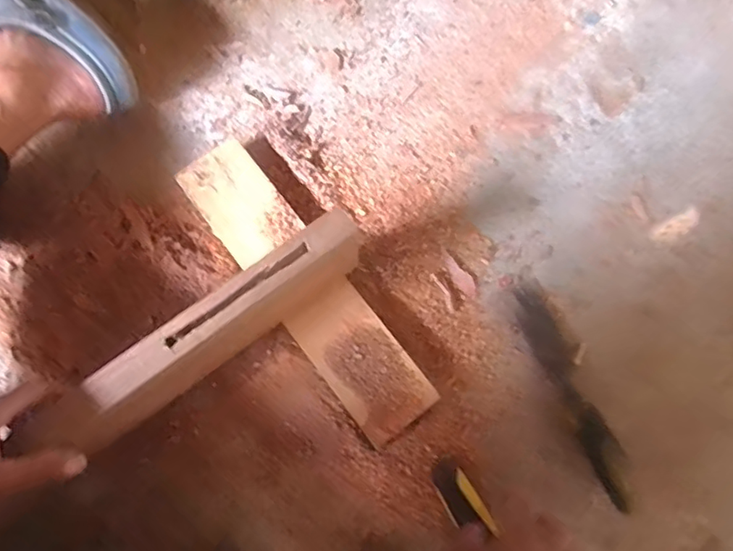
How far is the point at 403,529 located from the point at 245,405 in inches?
7.86

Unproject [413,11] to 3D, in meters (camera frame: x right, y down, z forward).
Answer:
(0.061, -0.336, 0.716)

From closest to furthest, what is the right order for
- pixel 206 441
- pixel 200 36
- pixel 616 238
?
pixel 206 441, pixel 616 238, pixel 200 36

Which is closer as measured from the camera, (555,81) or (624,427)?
(624,427)

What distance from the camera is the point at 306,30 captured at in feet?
2.341

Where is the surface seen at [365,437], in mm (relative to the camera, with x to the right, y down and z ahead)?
(-1, 163, 564)

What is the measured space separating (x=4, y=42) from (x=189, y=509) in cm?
52.2

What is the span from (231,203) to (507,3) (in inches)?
17.08

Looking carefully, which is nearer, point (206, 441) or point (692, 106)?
point (206, 441)

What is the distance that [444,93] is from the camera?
0.684m

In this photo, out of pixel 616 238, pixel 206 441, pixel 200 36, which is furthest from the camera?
pixel 200 36

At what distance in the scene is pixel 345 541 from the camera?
54.8cm

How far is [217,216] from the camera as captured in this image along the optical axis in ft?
2.016

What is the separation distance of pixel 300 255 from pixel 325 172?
19.2 cm

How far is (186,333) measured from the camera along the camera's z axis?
471 millimetres

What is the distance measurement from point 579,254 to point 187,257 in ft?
1.425

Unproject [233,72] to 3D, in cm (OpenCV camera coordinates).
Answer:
(-16.5, -25.2, 69.8)

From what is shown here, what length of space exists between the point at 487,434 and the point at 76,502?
40.5 centimetres

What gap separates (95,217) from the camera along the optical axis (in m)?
0.632

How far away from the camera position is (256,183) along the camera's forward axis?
2.047ft

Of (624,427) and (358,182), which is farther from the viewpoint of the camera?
(358,182)

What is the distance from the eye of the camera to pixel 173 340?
468 mm

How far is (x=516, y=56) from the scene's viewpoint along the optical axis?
69.5cm
